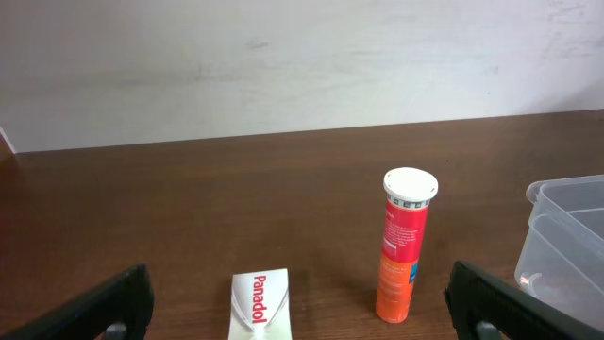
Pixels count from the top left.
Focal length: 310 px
If you read the photo like a line of English text, does the white cap at 410,183 come before or after the middle?
Answer: after
Turning the picture 90 degrees anticlockwise into portrait, which half would hold the white cap at 410,183, the bottom or top?
Answer: top
